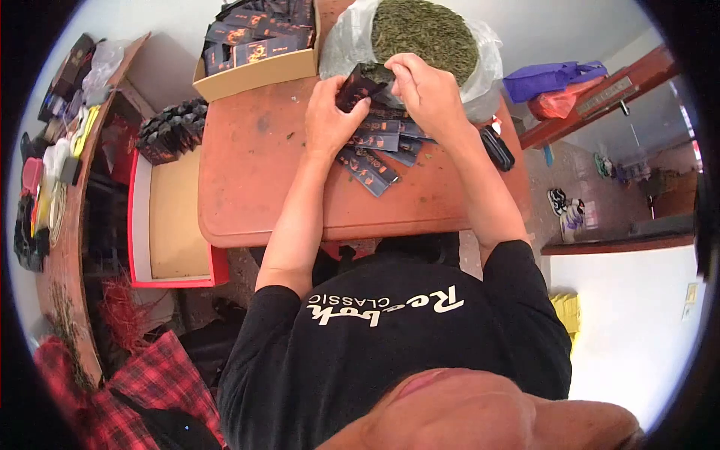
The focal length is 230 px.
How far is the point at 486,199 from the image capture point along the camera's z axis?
0.927 feet

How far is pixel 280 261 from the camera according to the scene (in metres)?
0.338

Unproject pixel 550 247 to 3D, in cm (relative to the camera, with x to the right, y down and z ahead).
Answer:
(154.4, 19.6, 140.2)

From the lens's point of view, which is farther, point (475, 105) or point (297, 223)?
point (475, 105)

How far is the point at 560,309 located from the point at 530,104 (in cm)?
125.4

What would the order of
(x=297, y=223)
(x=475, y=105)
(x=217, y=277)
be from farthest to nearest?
1. (x=217, y=277)
2. (x=475, y=105)
3. (x=297, y=223)

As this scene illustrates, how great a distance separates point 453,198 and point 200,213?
518 millimetres

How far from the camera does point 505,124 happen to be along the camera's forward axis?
0.473 metres

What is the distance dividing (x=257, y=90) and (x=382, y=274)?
45.7 cm

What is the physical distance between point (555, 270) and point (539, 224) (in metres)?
0.389

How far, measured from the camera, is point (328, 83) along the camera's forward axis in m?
0.308

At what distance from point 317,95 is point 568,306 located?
173.1cm

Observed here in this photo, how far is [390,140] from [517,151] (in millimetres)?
360

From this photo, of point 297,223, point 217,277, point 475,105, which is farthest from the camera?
point 217,277

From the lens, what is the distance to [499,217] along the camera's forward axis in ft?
0.939

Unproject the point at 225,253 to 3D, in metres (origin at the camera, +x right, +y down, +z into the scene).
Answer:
(-0.345, 0.075, 0.509)

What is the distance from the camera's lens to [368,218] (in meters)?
0.416

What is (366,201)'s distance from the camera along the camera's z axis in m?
0.410

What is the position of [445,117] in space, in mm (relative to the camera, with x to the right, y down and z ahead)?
(97, -122, 232)

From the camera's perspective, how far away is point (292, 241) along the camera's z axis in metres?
0.343

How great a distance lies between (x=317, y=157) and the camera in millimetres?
334

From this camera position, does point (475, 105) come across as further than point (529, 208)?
No
